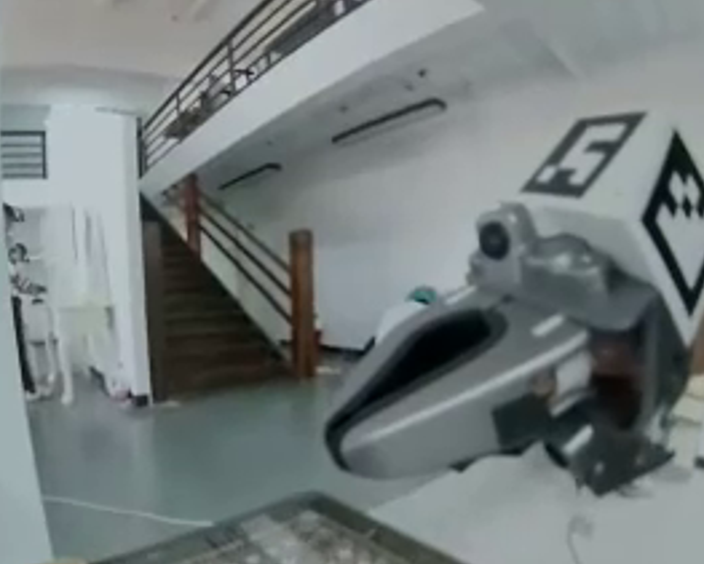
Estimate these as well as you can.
- estimated depth of the surface at (148, 308): 2.6 m.
- range to the surface at (89, 199): 3.0 m.
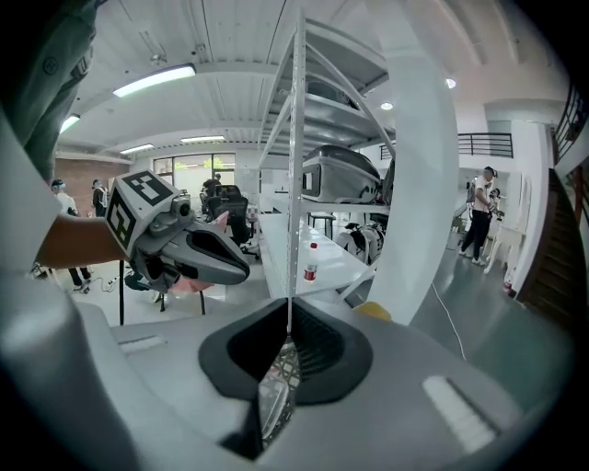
- estimated depth of the surface at (324, 178): 0.5 m.
- range to the surface at (232, 159): 4.6 m.
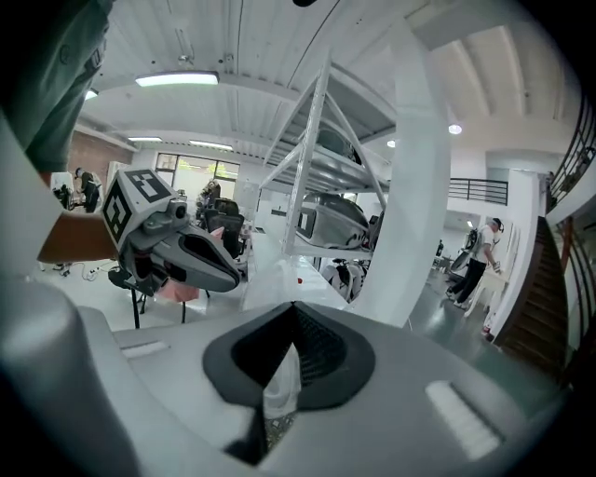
- estimated depth of the surface at (332, 211): 0.6 m.
- range to the surface at (421, 210): 0.5 m.
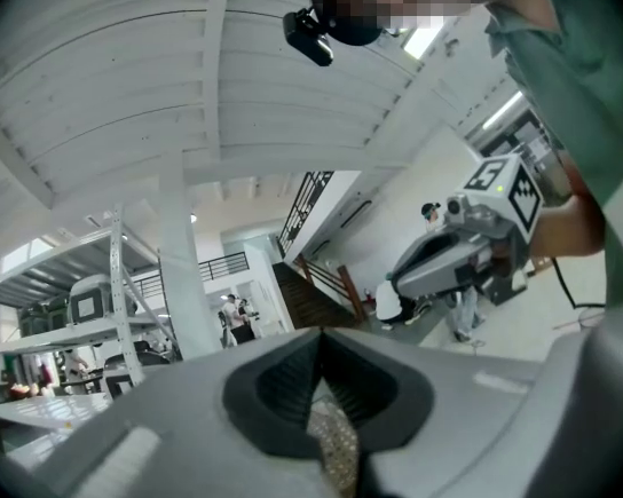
- estimated depth of the surface at (362, 119): 1.7 m.
- range to the surface at (409, 101): 1.6 m.
